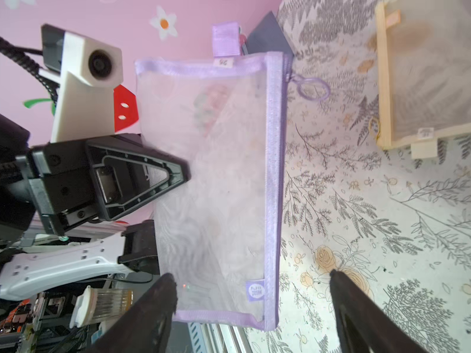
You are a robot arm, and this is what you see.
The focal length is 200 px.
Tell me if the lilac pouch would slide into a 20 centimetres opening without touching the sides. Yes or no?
yes
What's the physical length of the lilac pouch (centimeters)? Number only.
17.7
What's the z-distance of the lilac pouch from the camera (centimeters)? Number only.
14.3
